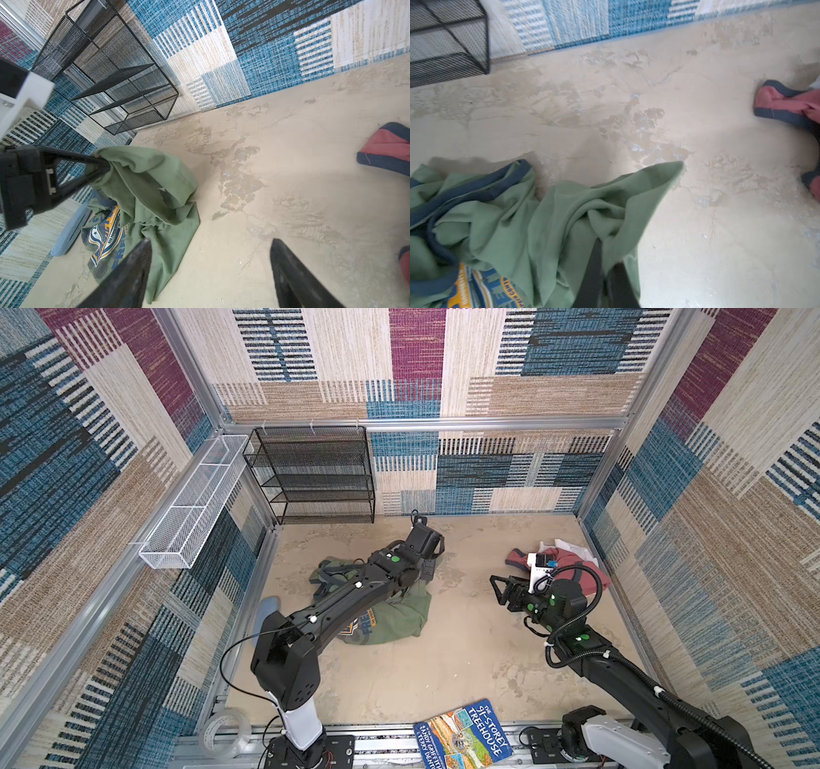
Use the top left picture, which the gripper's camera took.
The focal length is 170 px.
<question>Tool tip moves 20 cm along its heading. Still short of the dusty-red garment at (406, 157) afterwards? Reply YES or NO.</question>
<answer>NO.</answer>
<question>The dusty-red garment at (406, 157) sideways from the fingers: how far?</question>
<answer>23.8 cm to the right, roughly.</answer>
